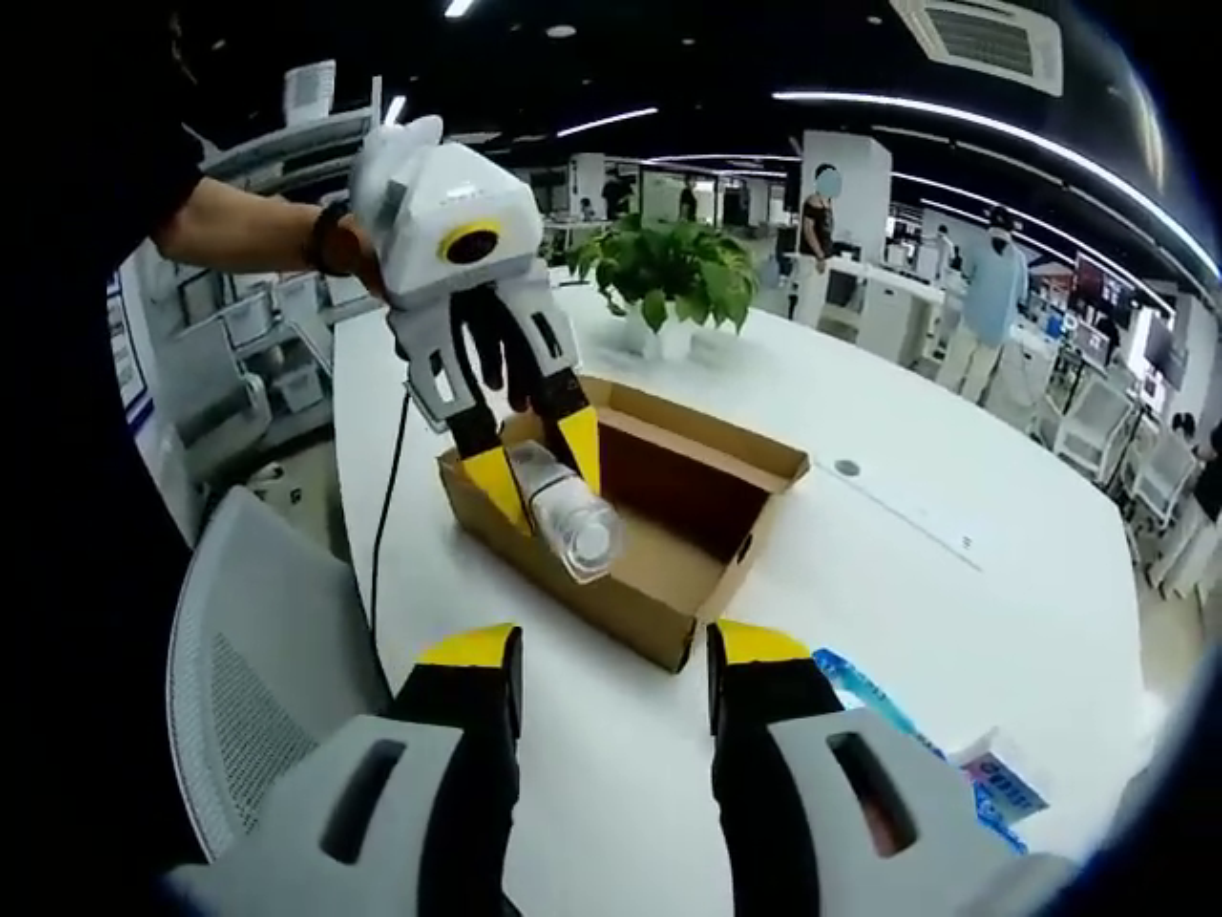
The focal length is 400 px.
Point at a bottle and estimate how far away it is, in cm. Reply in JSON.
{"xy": [575, 520], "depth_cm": 15.6}
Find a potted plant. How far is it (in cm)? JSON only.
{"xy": [676, 276], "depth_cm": 66.4}
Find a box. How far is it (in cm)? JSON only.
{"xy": [694, 482], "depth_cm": 38.8}
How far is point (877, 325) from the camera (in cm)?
249.2
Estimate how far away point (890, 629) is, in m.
0.294
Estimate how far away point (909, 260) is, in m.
3.645
